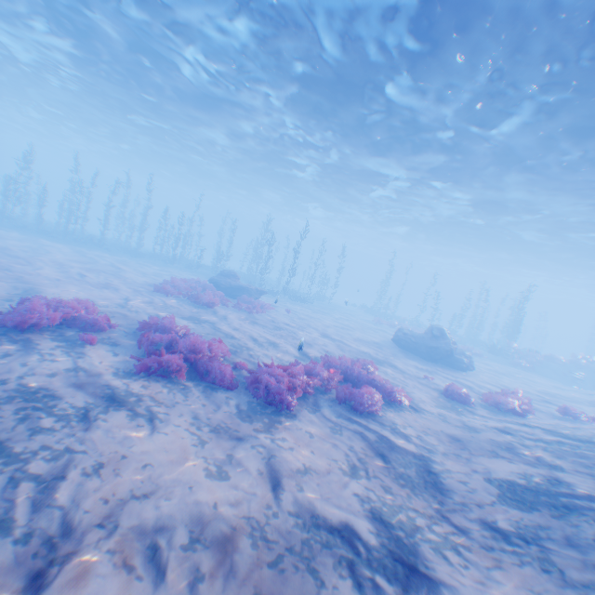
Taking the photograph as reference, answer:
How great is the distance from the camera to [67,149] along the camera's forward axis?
5456 cm

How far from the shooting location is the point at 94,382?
6.13 meters

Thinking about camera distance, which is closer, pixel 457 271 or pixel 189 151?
pixel 189 151

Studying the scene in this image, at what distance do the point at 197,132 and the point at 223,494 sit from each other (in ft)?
99.0

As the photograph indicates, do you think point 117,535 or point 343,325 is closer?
point 117,535

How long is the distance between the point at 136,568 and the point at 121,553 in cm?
24

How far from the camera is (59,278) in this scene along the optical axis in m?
13.5

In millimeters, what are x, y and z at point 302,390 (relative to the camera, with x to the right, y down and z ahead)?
(143, 2590, 8328)

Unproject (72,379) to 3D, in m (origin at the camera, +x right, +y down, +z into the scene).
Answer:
(-4.54, 1.66, 6.02)

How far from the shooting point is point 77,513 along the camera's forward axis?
345 cm

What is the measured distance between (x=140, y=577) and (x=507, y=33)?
15.9 meters

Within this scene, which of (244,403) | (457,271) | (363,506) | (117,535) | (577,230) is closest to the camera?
(117,535)

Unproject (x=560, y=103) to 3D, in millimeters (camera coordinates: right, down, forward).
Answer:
(10752, -7936, 12180)

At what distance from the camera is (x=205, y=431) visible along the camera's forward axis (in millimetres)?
5551

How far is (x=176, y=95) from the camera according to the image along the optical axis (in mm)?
21016

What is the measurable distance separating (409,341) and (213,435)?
55.4 feet

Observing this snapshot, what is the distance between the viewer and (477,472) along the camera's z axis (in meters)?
6.30

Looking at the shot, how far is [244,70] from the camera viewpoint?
15906 mm

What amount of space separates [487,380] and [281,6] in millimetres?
20460

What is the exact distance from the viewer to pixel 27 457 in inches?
157

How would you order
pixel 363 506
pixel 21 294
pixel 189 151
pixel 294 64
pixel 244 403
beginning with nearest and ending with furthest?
pixel 363 506
pixel 244 403
pixel 21 294
pixel 294 64
pixel 189 151

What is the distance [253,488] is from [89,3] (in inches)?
843

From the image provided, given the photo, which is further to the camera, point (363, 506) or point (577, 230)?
point (577, 230)
